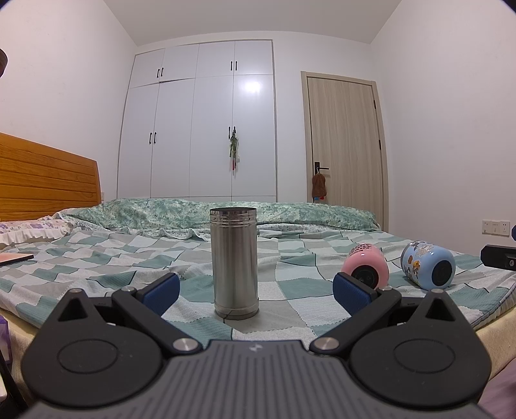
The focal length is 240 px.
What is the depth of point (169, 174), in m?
2.349
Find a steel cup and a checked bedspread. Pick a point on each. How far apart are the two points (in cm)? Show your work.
Steel cup: pixel (234, 263), depth ≈ 30.3 cm
Checked bedspread: pixel (290, 284), depth ≈ 44.3 cm
Gap across the image ≈ 11.6 cm
Depth gap = 44.3 − 30.3 = 14.0 cm
Straight-line distance = √(gap across the image² + depth gap²) = √(11.6² + 14.0²) = 18.2 cm
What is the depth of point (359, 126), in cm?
235.4
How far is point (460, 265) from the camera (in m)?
0.391
